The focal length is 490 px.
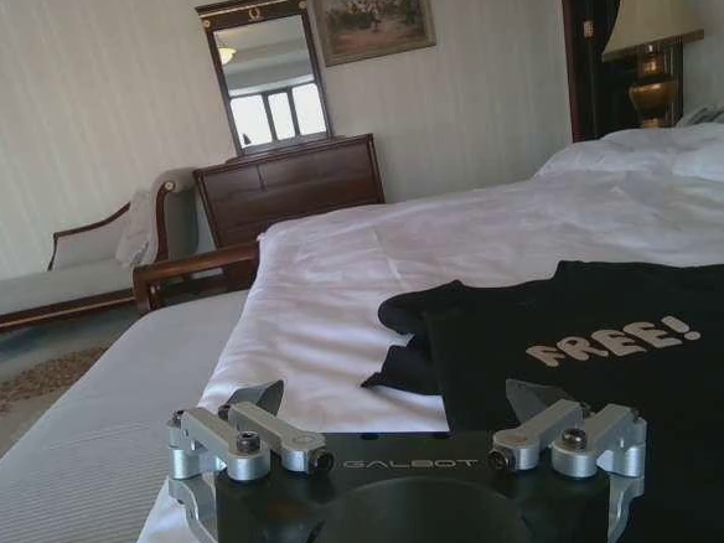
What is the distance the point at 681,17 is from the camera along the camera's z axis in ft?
7.231

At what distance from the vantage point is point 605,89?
3461 mm

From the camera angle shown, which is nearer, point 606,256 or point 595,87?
point 606,256

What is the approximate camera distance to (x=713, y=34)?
7.394 ft

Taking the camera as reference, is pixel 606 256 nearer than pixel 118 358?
Yes

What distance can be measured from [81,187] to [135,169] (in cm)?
40.9

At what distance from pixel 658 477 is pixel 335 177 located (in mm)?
2984

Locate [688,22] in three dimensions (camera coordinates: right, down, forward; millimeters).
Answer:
(1489, -1133, 2207)

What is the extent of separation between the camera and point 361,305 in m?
0.764

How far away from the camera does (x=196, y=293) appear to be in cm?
357.1

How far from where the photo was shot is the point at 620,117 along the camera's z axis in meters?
3.493

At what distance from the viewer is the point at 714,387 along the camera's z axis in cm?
38.4

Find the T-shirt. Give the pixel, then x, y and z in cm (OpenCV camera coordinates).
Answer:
(615,360), at (23.6, 8.3, 44.9)

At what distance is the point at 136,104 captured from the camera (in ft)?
11.145

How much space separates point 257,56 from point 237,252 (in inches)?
84.61

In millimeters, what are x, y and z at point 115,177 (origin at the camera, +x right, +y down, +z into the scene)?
(-1756, -666, 3499)

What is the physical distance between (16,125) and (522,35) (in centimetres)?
358.4

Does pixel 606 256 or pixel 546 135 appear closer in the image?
pixel 606 256
